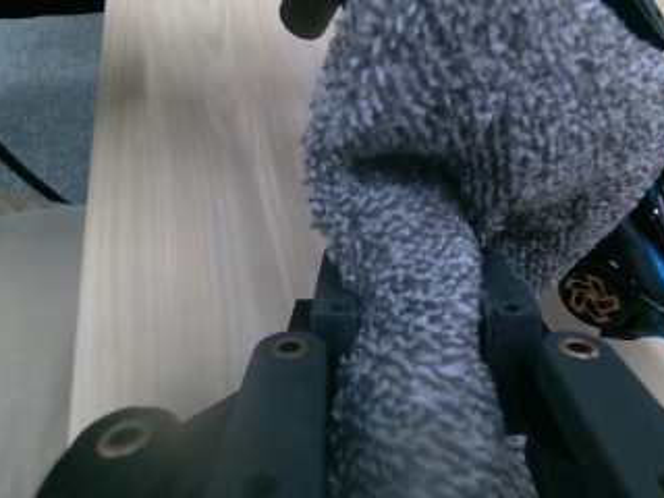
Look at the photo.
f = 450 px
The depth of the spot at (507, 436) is 2.9 inches.
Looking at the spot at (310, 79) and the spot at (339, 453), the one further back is the spot at (310, 79).
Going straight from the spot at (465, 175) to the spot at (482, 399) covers 1.7 inches.
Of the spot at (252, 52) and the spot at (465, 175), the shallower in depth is the spot at (465, 175).
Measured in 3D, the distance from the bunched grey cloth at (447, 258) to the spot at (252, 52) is 10.2 inches.
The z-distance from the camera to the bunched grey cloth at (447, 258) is 3.3 inches.
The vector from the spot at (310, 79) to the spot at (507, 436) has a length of 9.8 inches.
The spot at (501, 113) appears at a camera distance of 3.2 inches.
